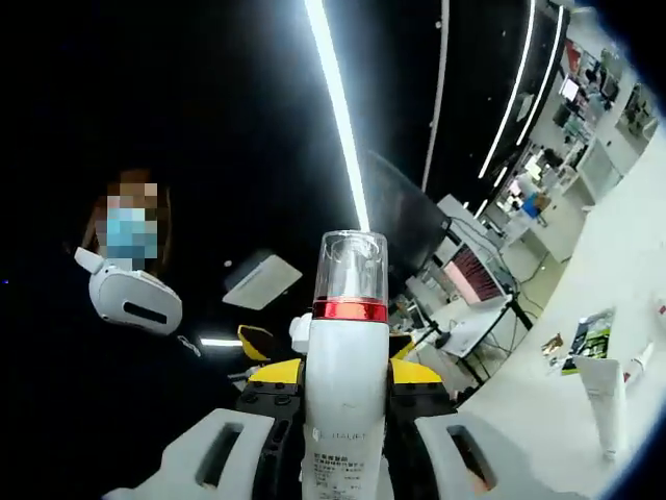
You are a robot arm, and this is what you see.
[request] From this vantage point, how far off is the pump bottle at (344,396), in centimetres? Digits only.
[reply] 8.1
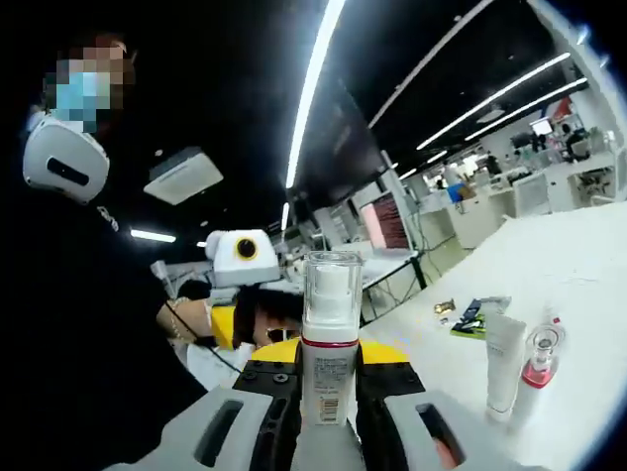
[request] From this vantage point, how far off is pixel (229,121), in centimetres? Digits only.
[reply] 226.5
